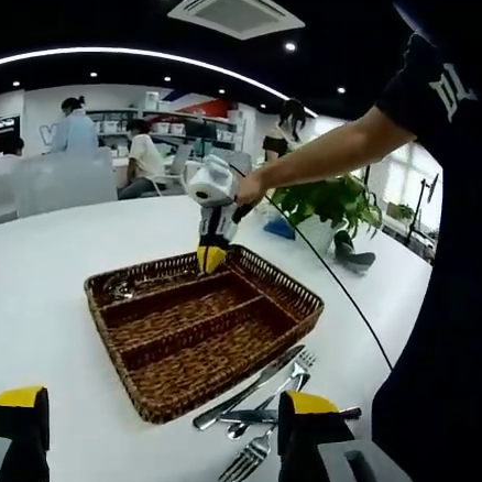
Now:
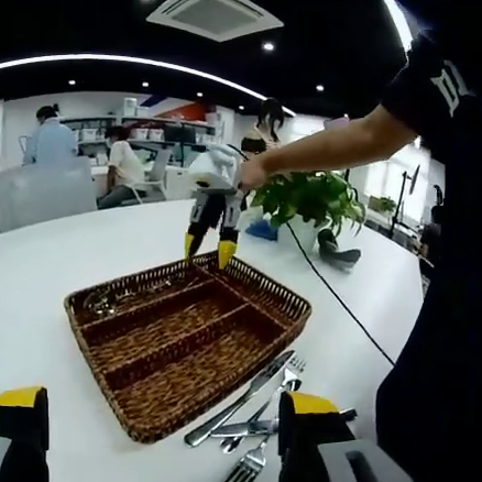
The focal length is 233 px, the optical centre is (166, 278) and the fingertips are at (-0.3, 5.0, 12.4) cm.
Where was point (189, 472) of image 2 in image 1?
[195, 456]
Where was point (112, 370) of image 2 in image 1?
[128, 349]
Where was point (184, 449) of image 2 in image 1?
[192, 432]
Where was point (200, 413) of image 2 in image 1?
[211, 397]
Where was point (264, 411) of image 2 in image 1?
[272, 400]
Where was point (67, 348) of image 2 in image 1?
[85, 328]
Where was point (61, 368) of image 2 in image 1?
[77, 347]
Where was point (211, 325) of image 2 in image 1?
[226, 314]
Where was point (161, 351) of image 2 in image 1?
[176, 335]
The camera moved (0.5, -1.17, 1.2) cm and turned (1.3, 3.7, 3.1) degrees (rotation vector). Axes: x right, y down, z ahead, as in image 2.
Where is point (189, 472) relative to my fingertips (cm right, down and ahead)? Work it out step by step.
In image 1: (195, 456)
Lens distortion: too large to triangulate
Depth ~ 18.1 cm
Right of the camera ~ 2.5 cm
Down from the camera ~ 20.4 cm
From the fingertips = (right, down, depth) - fingertips = (2.5, 20.4, 18.1) - (-0.3, 5.0, 12.4) = (2.8, 15.4, 5.7) cm
Would the fingertips close on that exact spot? no
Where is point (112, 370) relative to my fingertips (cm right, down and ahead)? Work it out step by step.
In image 1: (128, 349)
Lens distortion: too large to triangulate
Depth ~ 24.9 cm
Right of the camera ~ -6.2 cm
Down from the camera ~ 10.6 cm
From the fingertips = (right, down, depth) - fingertips = (-6.2, 10.6, 24.9) - (-0.3, 5.0, 12.4) = (-5.9, 5.6, 12.5) cm
Would the fingertips close on that exact spot? no
